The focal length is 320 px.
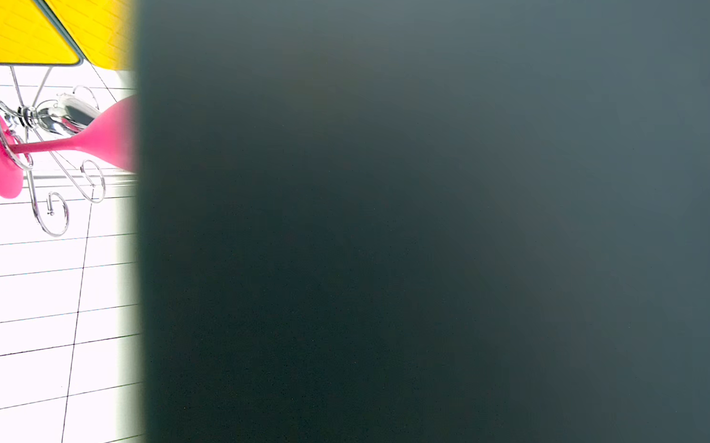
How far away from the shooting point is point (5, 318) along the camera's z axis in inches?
24.16

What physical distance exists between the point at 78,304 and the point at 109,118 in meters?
0.53

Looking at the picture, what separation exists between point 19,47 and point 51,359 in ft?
2.19

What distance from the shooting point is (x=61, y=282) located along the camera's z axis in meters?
0.65

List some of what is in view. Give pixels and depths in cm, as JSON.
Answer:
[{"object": "pink goblet", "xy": [111, 135], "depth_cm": 29.0}]

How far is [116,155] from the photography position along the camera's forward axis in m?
0.30

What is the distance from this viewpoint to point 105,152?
296 millimetres

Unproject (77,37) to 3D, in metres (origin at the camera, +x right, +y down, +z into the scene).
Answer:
(-0.146, -0.091, 0.168)

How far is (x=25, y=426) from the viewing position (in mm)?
570

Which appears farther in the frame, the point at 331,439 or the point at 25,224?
the point at 25,224

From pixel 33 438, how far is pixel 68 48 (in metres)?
0.70

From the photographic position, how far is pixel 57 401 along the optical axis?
1.936 feet

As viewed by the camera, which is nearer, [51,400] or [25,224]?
[51,400]

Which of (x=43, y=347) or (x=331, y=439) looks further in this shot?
(x=43, y=347)

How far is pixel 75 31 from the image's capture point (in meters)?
0.17

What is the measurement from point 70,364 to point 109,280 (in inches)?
5.85

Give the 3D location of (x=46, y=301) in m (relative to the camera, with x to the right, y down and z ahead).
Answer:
(-0.597, 0.143, 0.635)

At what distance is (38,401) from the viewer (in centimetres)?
58.5
